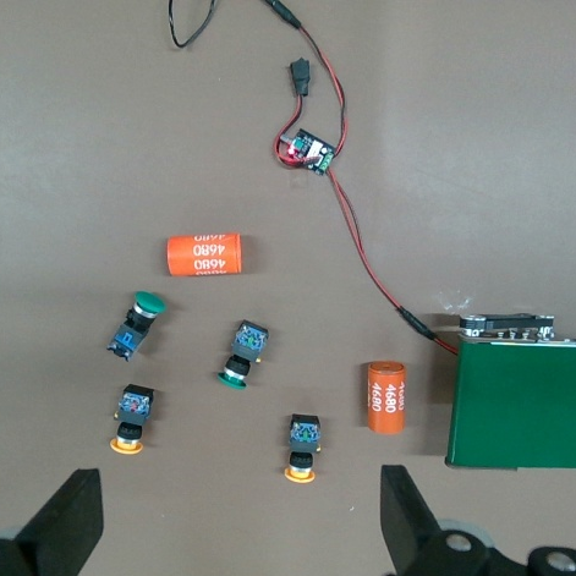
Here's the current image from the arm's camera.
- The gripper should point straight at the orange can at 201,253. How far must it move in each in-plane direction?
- left 3 inches, up 3 inches
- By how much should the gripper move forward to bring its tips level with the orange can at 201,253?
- 15 inches
